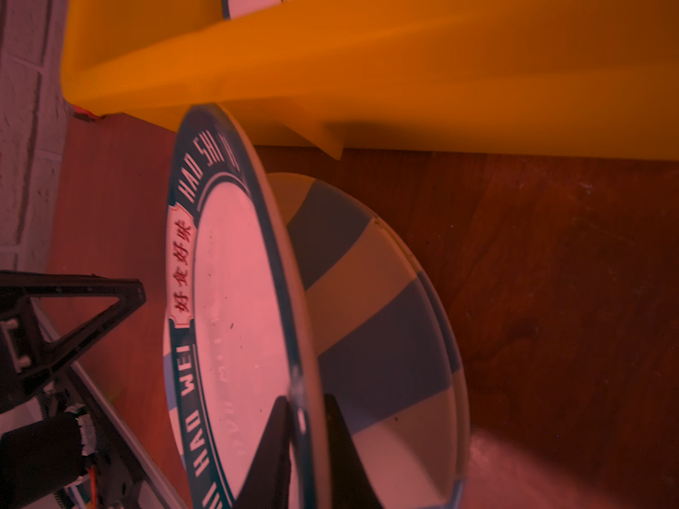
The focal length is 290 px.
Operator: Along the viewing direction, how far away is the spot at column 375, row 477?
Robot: around 113mm
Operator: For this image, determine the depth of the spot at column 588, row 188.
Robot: around 115mm
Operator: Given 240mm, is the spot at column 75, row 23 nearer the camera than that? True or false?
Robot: true
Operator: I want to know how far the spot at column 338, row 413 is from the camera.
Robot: around 83mm
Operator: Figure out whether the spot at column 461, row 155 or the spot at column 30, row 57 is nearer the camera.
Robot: the spot at column 461, row 155
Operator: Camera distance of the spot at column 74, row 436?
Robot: around 258mm
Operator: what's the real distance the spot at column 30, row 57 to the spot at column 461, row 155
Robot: around 608mm
